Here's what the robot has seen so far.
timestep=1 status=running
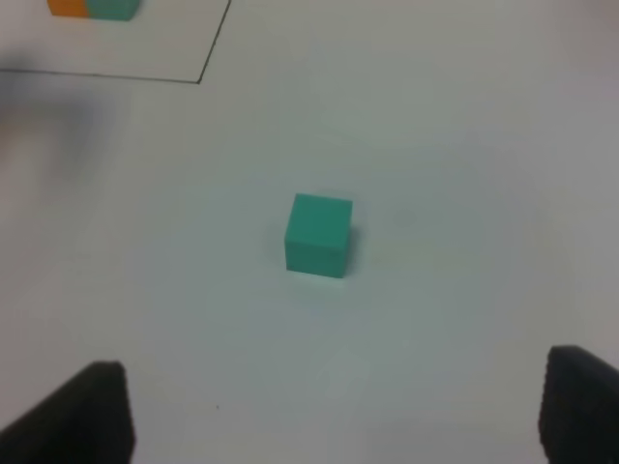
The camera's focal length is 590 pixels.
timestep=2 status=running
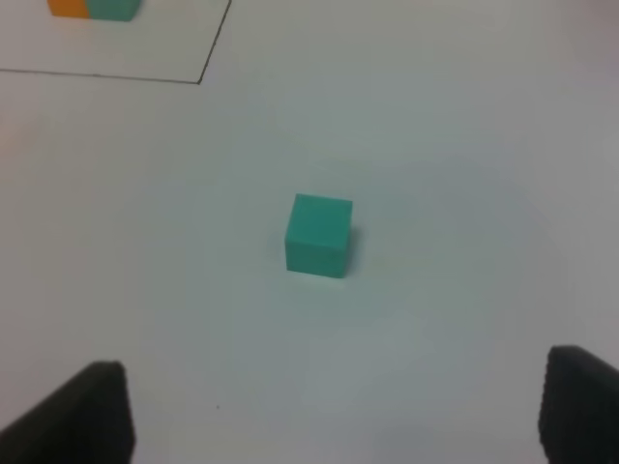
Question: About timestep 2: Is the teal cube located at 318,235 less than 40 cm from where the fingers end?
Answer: Yes.

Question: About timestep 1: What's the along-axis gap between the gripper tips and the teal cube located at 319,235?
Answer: 26.1 cm.

